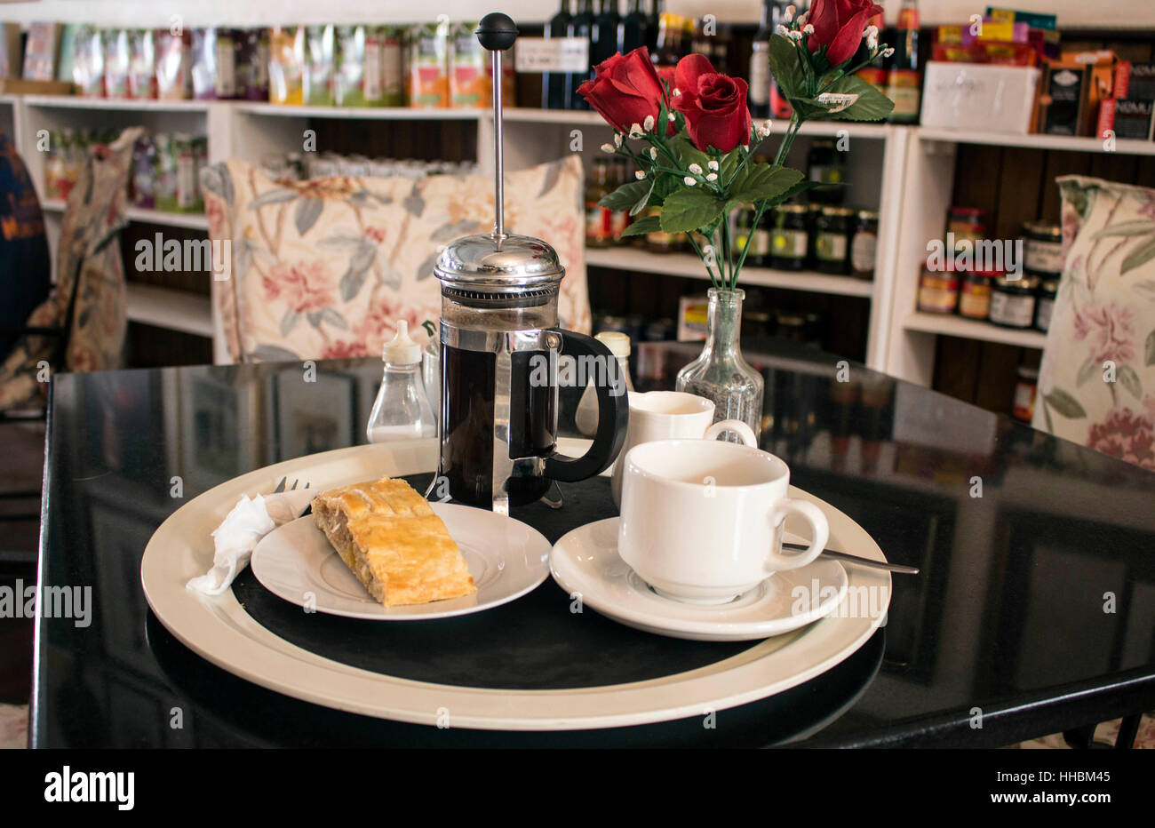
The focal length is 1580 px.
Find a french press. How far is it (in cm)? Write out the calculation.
Pixel: (511, 354)
Edges: (486, 15), (521, 504)
Apparent size = sqrt((521 - 486)^2 + (504 - 15)^2) = 490 px
Real size: about 29.2 cm
Depth = focal length * real size / apparent size = 1580 * 29.2 / 490 = 94.2 cm
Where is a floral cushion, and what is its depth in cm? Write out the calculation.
Pixel: (368, 253)
Edges: (215, 284), (578, 218)
Apparent size = sqrt((578 - 215)^2 + (284 - 218)^2) = 369 px
Real size: about 37.9 cm
Depth = focal length * real size / apparent size = 1580 * 37.9 / 369 = 162.3 cm
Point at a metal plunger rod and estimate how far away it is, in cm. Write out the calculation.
Pixel: (497, 44)
Edges: (497, 11), (499, 242)
Apparent size = sqrt((499 - 497)^2 + (242 - 11)^2) = 231 px
Real size: about 13.6 cm
Depth = focal length * real size / apparent size = 1580 * 13.6 / 231 = 93.0 cm
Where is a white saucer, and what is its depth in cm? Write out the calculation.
Pixel: (342, 592)
Edges: (254, 573), (547, 559)
Apparent size = sqrt((547 - 254)^2 + (573 - 559)^2) = 293 px
Real size: about 16.0 cm
Depth = focal length * real size / apparent size = 1580 * 16.0 / 293 = 86.3 cm
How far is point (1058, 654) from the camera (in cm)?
81.7
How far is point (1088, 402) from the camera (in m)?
1.450
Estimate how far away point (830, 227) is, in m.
2.167
